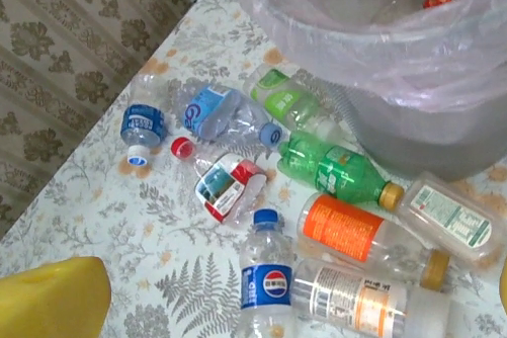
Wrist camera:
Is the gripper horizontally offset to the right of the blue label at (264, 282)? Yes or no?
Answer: Yes.
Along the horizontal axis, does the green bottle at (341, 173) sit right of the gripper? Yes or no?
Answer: Yes.
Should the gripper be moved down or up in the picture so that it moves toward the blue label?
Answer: Down.
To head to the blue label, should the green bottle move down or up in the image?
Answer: Down.
